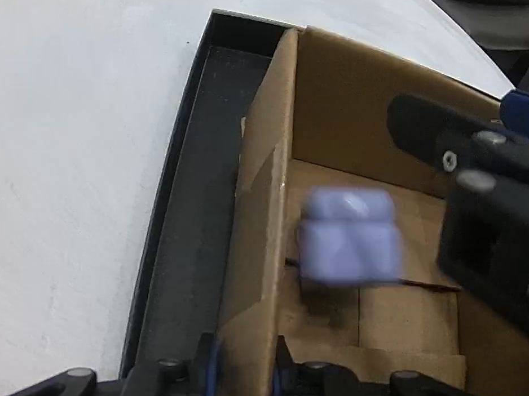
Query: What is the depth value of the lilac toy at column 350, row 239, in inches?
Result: 7.1 in.
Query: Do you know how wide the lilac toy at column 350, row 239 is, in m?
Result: 0.047 m.
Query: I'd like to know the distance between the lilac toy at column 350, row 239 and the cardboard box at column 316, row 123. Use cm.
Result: 7.5 cm.
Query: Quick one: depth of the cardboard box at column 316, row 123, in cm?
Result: 21.9 cm.
